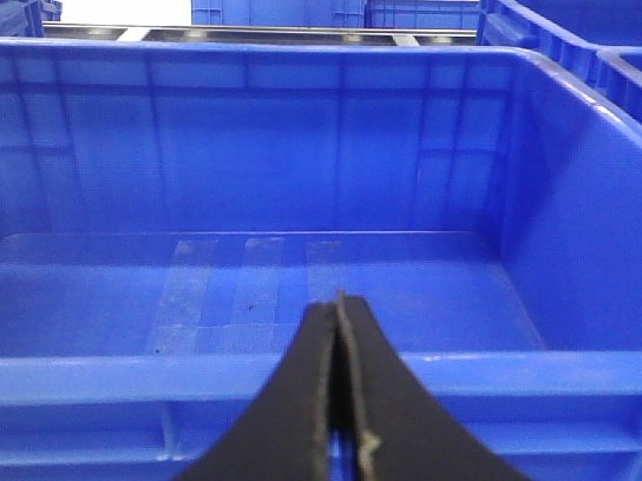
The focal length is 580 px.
Estimate the vertical offset, in the end effector's frame, from the end-effector axis to the blue crate at <248, 376>. Give it in cm. Answer: Down by 2.2 centimetres.
how far ahead along the gripper direction is the blue crate at <248, 376>
Give it in cm. Answer: Approximately 1.8 centimetres.
right of the claw: the blue crate at <248, 376>? Reply YES or NO. Answer: NO.
